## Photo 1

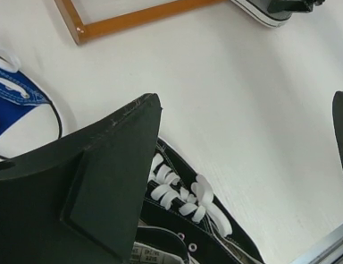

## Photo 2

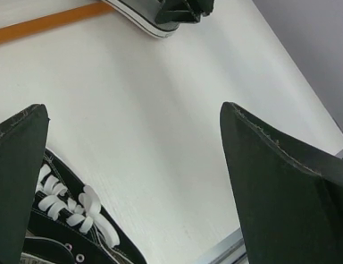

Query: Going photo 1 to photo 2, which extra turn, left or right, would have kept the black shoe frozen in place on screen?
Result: left
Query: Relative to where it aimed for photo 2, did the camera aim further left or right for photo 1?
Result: left
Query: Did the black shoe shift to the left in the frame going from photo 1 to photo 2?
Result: yes
